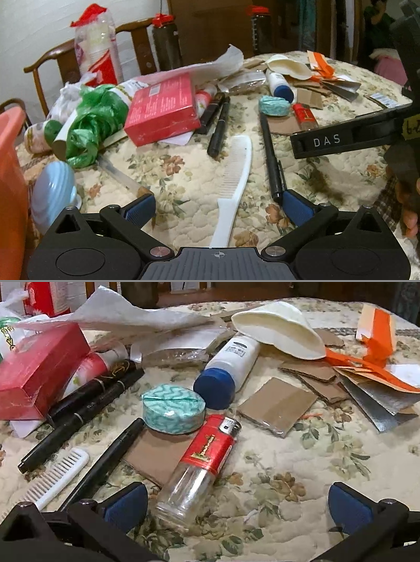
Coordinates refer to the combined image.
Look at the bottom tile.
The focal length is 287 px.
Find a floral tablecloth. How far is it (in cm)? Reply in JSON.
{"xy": [270, 474], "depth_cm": 17.3}
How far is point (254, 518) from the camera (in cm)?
14.8
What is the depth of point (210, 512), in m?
0.15
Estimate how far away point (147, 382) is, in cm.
25.5
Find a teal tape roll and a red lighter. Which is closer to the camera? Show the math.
Teal tape roll: pixel (173, 407), depth ≈ 19.2 cm
Red lighter: pixel (203, 463), depth ≈ 16.4 cm
Compare the depths: 16.4 < 19.2
Closer: red lighter
